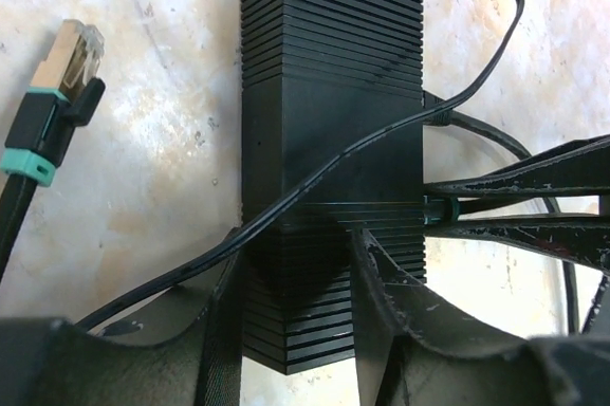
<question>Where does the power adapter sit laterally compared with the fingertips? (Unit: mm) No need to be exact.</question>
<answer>9 mm right</answer>
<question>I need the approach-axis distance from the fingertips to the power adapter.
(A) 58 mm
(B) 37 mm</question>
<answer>(A) 58 mm</answer>
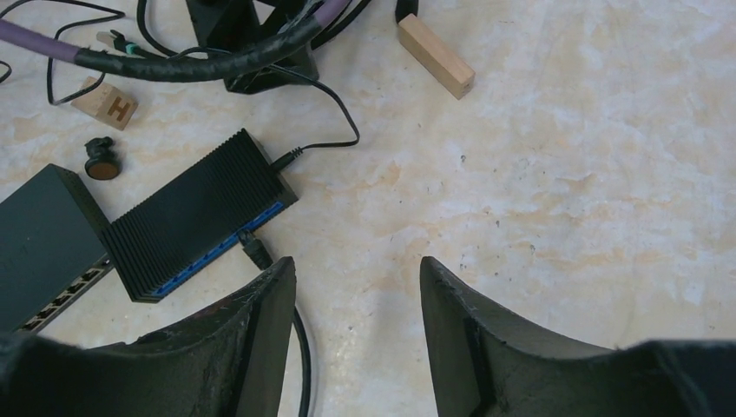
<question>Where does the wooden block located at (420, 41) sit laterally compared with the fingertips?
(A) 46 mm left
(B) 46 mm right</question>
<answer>(B) 46 mm right</answer>
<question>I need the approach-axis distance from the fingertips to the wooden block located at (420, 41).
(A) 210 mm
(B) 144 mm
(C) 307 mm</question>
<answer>(A) 210 mm</answer>
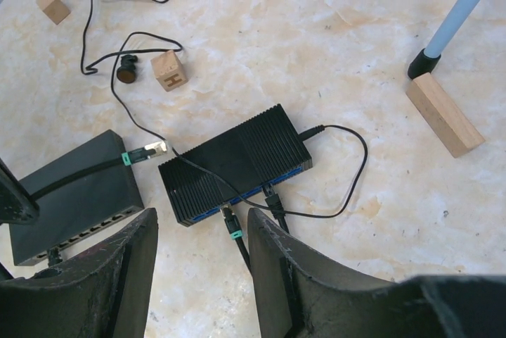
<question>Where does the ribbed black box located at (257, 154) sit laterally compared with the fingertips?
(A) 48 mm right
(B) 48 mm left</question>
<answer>(A) 48 mm right</answer>
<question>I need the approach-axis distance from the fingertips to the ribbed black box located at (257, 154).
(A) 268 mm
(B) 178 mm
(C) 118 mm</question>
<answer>(C) 118 mm</answer>
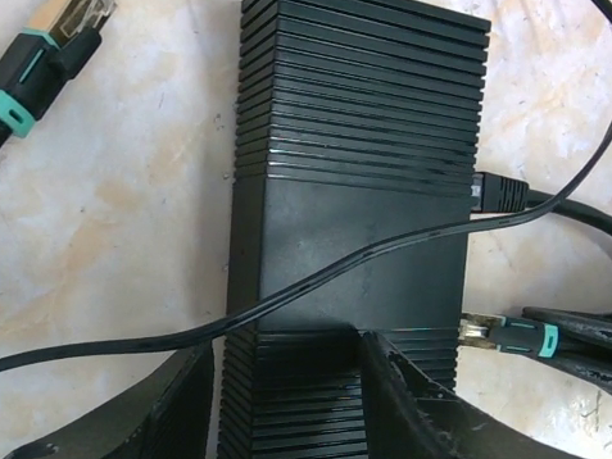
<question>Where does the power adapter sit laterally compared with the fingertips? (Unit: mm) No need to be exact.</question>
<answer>19 mm right</answer>
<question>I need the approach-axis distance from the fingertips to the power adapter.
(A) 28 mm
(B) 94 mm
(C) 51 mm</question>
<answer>(C) 51 mm</answer>
